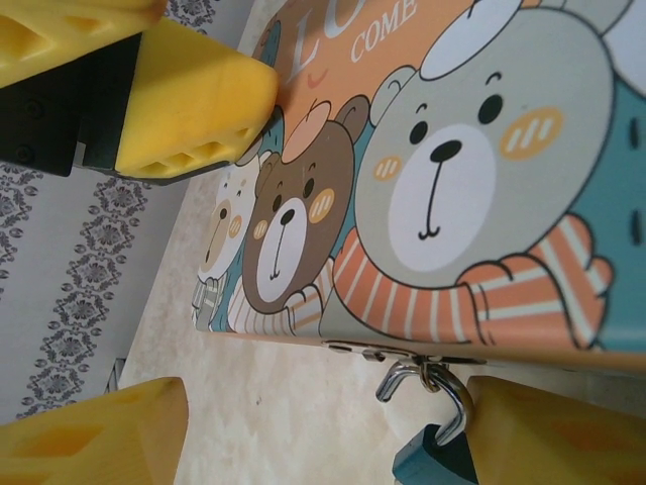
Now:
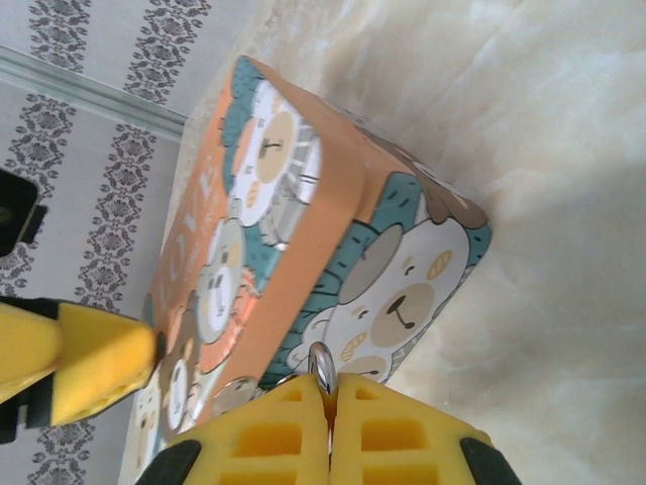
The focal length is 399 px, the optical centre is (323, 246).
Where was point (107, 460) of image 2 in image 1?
[141, 270]
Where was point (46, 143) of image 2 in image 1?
out of view
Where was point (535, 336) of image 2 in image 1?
out of view
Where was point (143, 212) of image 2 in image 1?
[217, 17]
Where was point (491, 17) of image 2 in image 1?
out of view
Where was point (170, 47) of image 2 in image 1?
out of view
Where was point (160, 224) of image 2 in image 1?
[234, 38]
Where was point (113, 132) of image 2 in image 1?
out of view
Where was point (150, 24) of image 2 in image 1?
out of view
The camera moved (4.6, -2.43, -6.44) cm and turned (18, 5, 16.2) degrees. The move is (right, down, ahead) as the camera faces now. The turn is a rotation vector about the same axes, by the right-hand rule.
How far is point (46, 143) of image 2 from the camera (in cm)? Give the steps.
In image 1: out of view, so can't triangulate
Estimated depth: about 64.6 cm
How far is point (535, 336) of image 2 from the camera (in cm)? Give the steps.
In image 1: out of view, so can't triangulate
Estimated depth: about 11.5 cm
